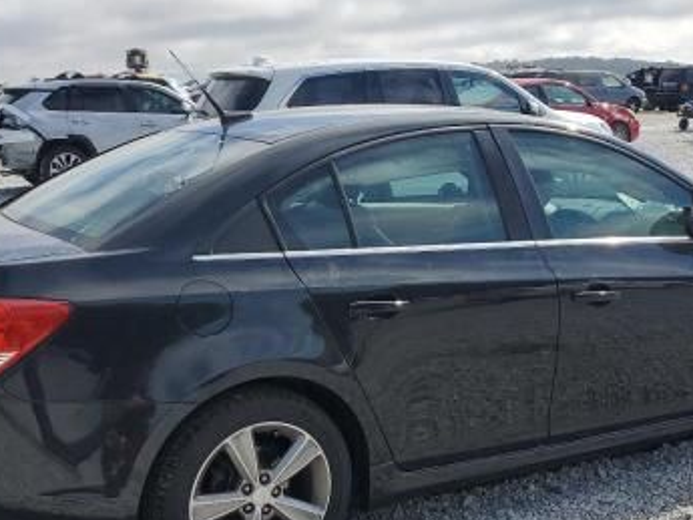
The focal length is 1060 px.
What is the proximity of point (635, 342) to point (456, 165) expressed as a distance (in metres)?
1.01

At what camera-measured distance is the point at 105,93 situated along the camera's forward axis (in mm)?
16149

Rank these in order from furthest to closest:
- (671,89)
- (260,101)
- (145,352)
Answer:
(671,89), (260,101), (145,352)

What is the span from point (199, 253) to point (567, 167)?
5.32 ft

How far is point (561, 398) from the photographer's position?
158 inches

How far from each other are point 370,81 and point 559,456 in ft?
22.7

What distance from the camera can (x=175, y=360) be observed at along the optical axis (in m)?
3.22

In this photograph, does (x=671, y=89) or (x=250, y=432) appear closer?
(x=250, y=432)

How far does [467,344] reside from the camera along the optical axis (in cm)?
376

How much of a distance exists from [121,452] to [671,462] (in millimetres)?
2563

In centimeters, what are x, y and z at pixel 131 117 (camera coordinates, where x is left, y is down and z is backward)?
(321, -212, -1600)

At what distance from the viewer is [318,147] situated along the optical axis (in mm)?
3740

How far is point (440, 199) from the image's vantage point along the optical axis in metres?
3.93

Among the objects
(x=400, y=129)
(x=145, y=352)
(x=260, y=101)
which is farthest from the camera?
(x=260, y=101)

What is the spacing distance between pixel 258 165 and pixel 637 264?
5.24 feet

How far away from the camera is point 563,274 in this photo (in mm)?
3976

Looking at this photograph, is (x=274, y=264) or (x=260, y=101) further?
(x=260, y=101)

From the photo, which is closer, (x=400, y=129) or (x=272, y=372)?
(x=272, y=372)

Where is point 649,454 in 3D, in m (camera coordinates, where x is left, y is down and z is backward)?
(-1.36, 0.87, -4.68)

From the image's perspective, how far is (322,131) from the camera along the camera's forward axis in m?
3.85

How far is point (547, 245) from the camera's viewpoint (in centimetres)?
401

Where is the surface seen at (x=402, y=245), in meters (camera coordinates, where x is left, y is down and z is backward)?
(-0.20, -0.05, -3.73)

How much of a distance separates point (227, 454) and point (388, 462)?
0.62m
